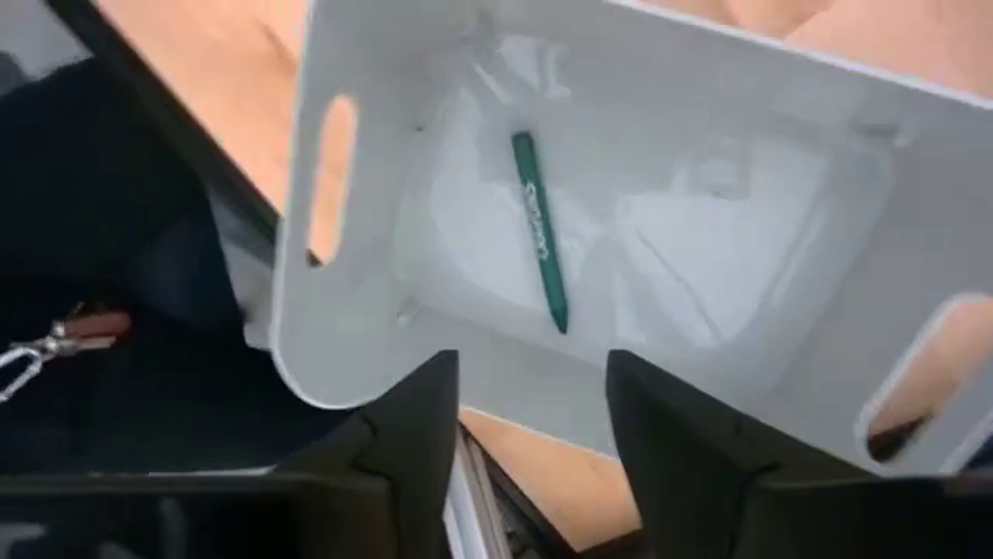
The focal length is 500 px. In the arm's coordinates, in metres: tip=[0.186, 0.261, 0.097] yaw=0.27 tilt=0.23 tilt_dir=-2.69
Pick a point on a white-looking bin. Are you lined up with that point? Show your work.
White-looking bin: pixel (652, 109)
Spot straight below the gripper: (581, 228)
Offset right in the picture ≈ 0.024 m
Offset up in the picture ≈ 0.047 m
Picture right, in the arm's axes = (cos(yaw), sin(yaw)) = (cos(0.27), sin(0.27)) = (0.964, 0.267)
Picture up, in the arm's axes = (-sin(yaw), cos(yaw)) = (-0.267, 0.964)
Move = offset right × picture right + offset up × picture up = 0.024 × (0.964, 0.267) + 0.047 × (-0.267, 0.964) = (0.011, 0.052) m
Goal = tip + move = (0.186, 0.261) + (0.011, 0.052) = (0.197, 0.313) m
Length of the move = √(0.011² + 0.052²) = 0.053 m
Lined up (within 0.02 m)? 0.053 ≥ 0.02, so no
